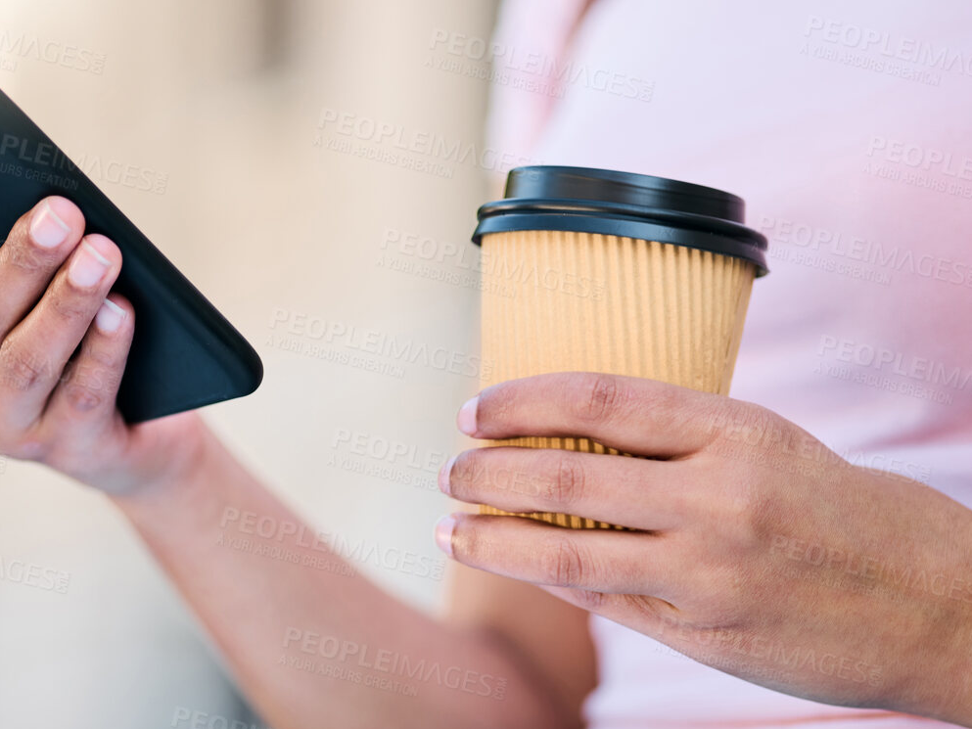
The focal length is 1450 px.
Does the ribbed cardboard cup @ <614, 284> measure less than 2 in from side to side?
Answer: No
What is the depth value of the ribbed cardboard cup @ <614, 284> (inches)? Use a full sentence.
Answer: The ribbed cardboard cup @ <614, 284> has a depth from the camera of 17.5 in.
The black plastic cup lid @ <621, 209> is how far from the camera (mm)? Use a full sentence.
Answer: The distance from the camera to the black plastic cup lid @ <621, 209> is 438 mm.
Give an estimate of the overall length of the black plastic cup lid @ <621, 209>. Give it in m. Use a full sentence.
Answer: Measured end to end, the black plastic cup lid @ <621, 209> is approximately 0.086 m.
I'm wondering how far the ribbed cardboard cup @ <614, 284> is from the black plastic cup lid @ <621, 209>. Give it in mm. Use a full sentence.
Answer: Taking depth into account, the black plastic cup lid @ <621, 209> and the ribbed cardboard cup @ <614, 284> are 23 mm apart.
